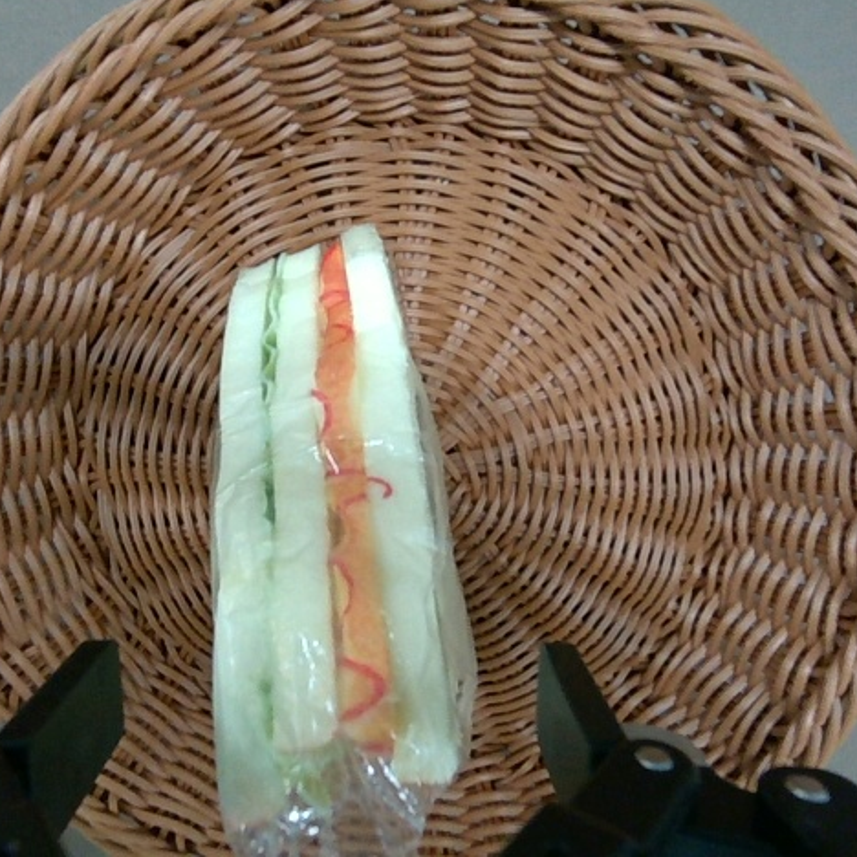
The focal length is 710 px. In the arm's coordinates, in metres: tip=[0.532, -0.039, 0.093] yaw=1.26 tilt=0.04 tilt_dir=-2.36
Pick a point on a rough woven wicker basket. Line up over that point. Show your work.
Rough woven wicker basket: at (665, 308)
Spot straight below the gripper: (335, 654)
Error right in the picture: about 0.098 m
Error up in the picture: about 0.080 m
Picture right, in the arm's axes = (cos(yaw), sin(yaw)) = (cos(1.26), sin(1.26)) = (0.306, 0.952)
Picture up, in the arm's axes = (-sin(yaw), cos(yaw)) = (-0.952, 0.306)
Move = error right * picture right + error up * picture up = 0.098 * (0.306, 0.952) + 0.080 * (-0.952, 0.306) = (-0.046, 0.118) m
Goal = tip + move = (0.532, -0.039) + (-0.046, 0.118) = (0.486, 0.079) m
Distance to move = sqrt((-0.046)^2 + 0.118^2) = 0.127 m
Already lined up (within 0.02 m)? 0.127 >= 0.02, so no
